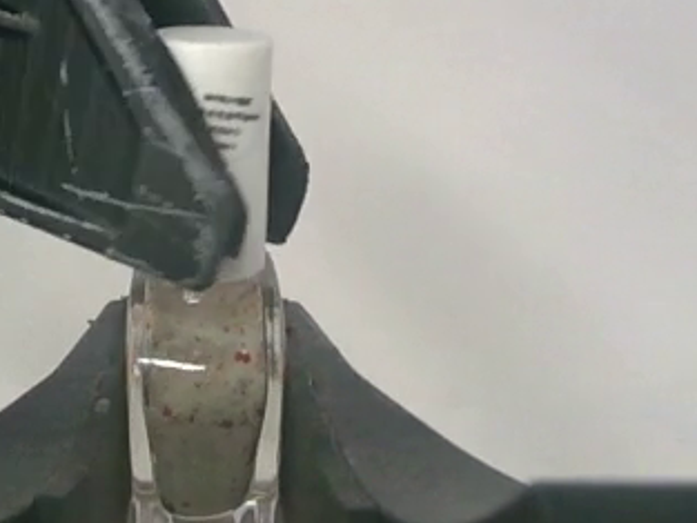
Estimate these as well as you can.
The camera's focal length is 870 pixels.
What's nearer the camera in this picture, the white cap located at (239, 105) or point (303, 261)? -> white cap located at (239, 105)
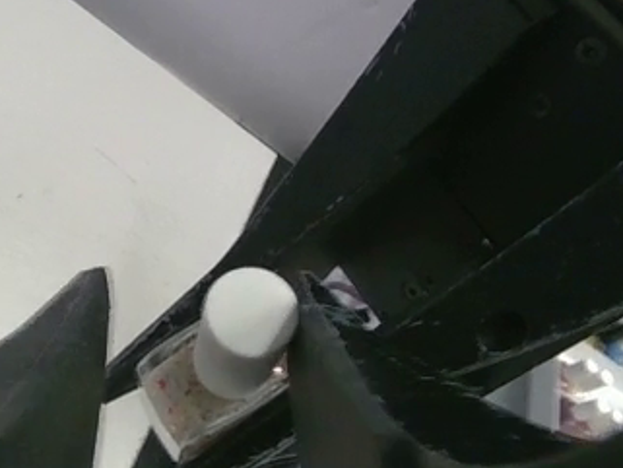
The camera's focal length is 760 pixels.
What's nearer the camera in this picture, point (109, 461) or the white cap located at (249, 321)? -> white cap located at (249, 321)
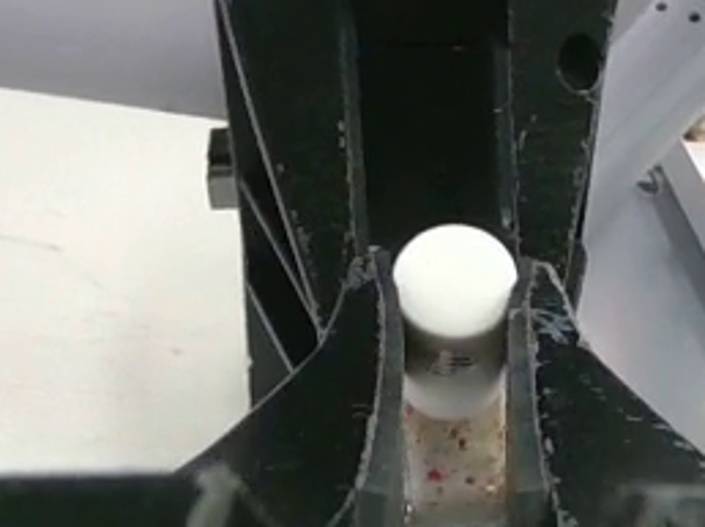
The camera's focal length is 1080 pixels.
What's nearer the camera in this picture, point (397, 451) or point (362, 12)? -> point (397, 451)
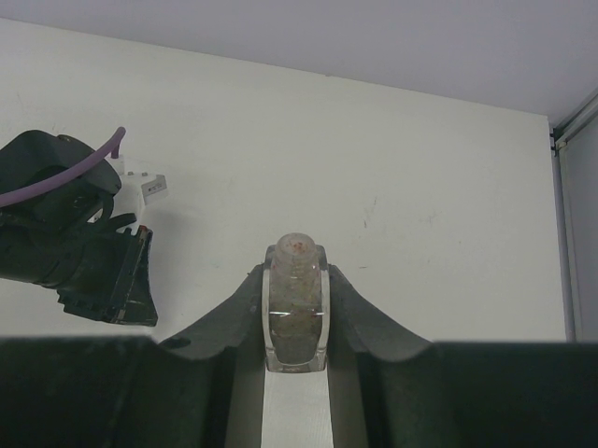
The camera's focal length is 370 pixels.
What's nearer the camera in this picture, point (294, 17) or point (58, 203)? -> point (58, 203)
